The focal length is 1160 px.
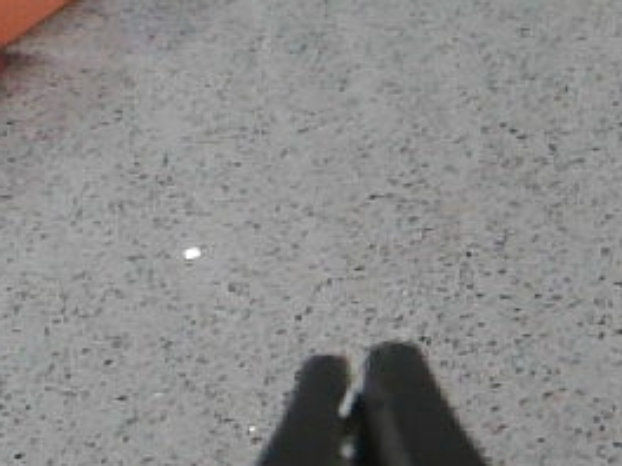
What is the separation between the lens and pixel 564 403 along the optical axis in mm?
324

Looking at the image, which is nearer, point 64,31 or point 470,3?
point 470,3

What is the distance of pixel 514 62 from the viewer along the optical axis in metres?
0.44

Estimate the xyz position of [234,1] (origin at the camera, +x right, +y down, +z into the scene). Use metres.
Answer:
(-0.035, -0.105, 0.517)

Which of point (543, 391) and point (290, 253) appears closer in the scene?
point (543, 391)

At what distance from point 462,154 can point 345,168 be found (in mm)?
43

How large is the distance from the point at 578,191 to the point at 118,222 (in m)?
0.16

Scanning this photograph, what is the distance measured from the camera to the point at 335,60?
1.533ft

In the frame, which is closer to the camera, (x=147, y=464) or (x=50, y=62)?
(x=147, y=464)

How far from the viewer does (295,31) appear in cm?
49.0

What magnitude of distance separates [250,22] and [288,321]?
0.592 ft

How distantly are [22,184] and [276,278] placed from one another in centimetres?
12.3

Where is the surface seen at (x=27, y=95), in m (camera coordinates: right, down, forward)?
(-0.120, -0.059, 0.494)

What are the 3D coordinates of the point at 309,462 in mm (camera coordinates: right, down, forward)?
(0, 18, 92)

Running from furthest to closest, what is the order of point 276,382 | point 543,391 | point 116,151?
point 116,151
point 276,382
point 543,391

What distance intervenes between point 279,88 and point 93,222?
0.305 feet

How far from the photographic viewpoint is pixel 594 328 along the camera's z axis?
0.34 m

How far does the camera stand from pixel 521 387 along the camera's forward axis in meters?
0.33

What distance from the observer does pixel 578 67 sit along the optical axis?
1.418 feet

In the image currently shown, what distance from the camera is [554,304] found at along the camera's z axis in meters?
0.35

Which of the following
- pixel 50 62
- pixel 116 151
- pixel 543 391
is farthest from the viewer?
pixel 50 62

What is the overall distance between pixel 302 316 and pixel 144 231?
77 millimetres

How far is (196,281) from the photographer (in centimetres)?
38.9
